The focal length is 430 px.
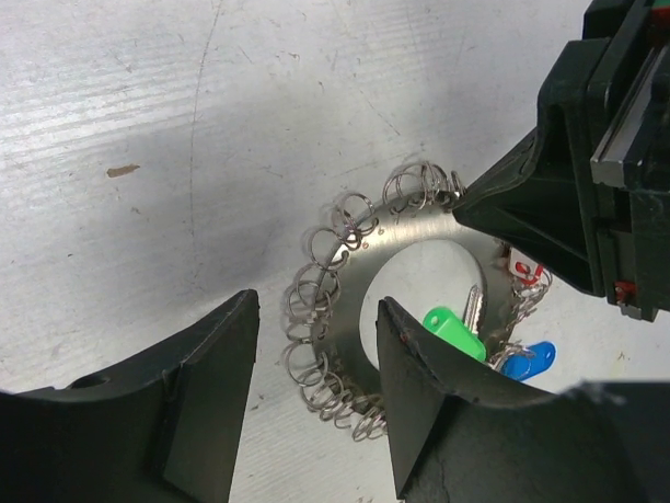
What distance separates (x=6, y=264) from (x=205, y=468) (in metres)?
0.13

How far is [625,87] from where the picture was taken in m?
0.10

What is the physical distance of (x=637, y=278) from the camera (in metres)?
0.13

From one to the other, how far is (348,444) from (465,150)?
18.2 centimetres

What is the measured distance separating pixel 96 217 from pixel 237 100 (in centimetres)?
7.7

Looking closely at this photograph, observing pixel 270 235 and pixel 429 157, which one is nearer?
pixel 270 235

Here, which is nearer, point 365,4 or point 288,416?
point 365,4

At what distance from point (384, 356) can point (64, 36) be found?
16.3cm

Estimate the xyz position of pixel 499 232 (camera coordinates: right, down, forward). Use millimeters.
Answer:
(72, -8, 188)

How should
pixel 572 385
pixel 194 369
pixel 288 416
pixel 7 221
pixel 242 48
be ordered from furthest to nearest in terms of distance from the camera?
pixel 572 385, pixel 288 416, pixel 242 48, pixel 7 221, pixel 194 369

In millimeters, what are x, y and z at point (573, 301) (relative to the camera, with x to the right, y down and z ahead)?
(169, 36, 305)

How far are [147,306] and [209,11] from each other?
128 millimetres

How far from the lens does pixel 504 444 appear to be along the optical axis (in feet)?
0.15

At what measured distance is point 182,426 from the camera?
7.7cm

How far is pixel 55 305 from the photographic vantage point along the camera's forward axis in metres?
0.17

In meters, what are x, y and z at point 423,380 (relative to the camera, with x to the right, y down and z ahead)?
(0.016, 0.024, 0.078)

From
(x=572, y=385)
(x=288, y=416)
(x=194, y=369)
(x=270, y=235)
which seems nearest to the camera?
(x=194, y=369)

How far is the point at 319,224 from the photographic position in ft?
0.70

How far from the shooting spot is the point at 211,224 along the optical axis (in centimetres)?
19.4

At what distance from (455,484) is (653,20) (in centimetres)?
11.9

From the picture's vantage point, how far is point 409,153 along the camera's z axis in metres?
0.23

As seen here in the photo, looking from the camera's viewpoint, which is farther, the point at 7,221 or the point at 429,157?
the point at 429,157

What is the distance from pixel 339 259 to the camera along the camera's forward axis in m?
0.22
